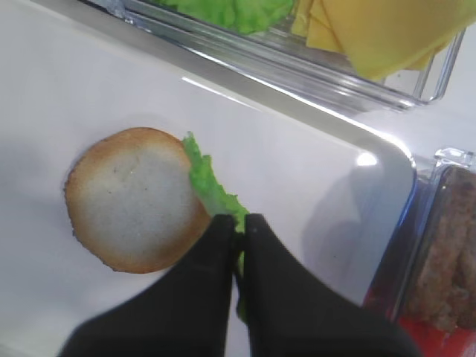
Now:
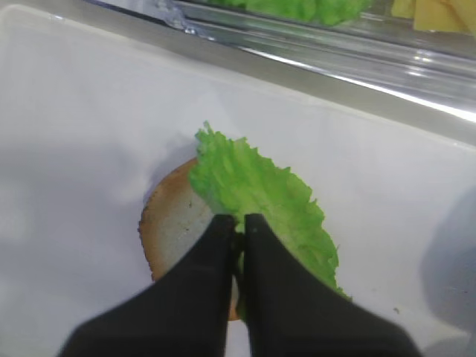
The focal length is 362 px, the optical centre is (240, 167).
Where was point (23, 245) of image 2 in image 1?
out of view
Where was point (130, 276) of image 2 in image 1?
[53, 236]
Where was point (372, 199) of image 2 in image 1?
[271, 180]
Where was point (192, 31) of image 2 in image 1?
[131, 21]
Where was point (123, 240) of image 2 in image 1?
[49, 203]
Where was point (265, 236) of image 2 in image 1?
on the gripper
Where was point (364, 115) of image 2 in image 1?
[270, 111]
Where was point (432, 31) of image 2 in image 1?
[319, 49]
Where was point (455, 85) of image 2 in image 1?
[335, 94]
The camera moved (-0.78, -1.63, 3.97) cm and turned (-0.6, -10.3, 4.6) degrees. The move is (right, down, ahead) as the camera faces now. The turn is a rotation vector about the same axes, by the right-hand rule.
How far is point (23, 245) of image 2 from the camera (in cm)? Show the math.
In image 1: out of view, so can't triangulate
Depth by eye ~ 24.3 cm
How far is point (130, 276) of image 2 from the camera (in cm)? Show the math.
In image 1: (53, 236)
Lens distortion: small
With the camera's turn undone = (53, 236) rotated by (0.6, 10.3, -4.6) degrees = (135, 239)
Shift in y = 239 - 276 = -37 px
Pixels from centre = 239 - 167 = 72 px
Depth = (focal length * move down - pixels from centre * move ahead) / shift = (362 * (-1.63) - 72 * 3.97) / (-37) = (-590.06 - 285.84) / (-37) = -875.9 / (-37) = 23.7 cm
